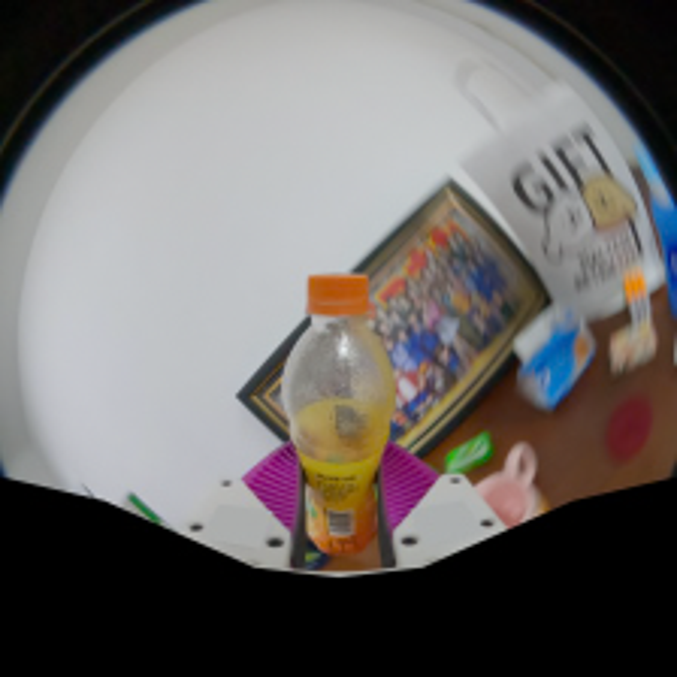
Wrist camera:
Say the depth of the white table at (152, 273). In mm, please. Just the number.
518
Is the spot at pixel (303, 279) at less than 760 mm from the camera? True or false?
True.
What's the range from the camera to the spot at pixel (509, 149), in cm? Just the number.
23.8
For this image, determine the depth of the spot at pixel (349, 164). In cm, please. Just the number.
48.6
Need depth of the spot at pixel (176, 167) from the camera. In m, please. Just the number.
0.477
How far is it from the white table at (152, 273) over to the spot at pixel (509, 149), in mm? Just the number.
770
